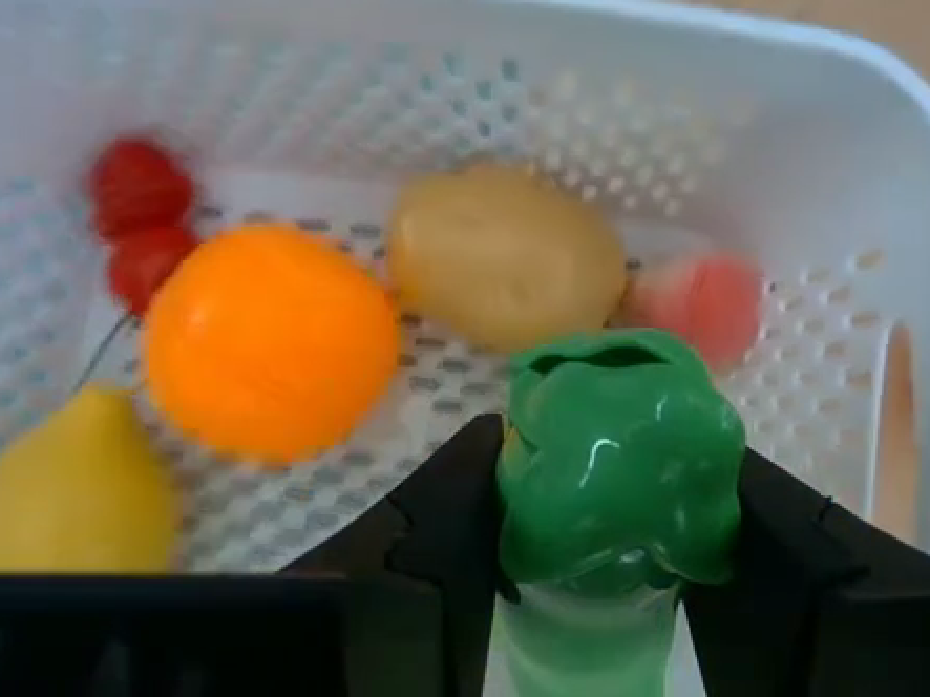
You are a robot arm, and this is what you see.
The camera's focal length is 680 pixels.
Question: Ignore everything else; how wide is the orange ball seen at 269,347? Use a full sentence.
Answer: A gripper closing on the orange ball seen at 269,347 needs an opening of about 4.7 cm.

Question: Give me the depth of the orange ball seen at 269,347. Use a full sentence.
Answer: Relative to the camera, the orange ball seen at 269,347 sits at a depth of 13.2 cm.

